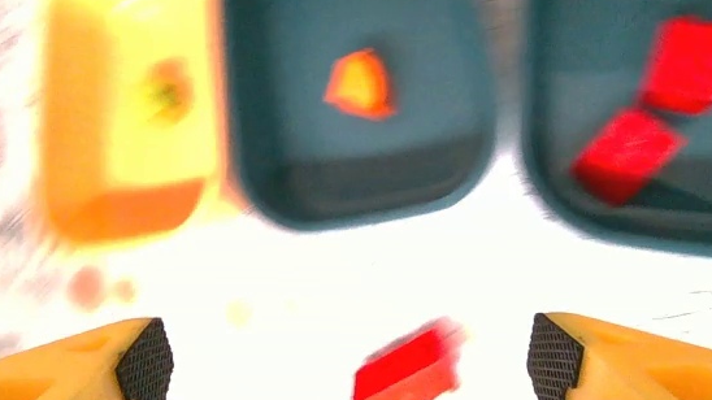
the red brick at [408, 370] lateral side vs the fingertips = right
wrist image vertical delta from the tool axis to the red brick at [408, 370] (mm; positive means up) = -162
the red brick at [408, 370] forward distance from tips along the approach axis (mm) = 133
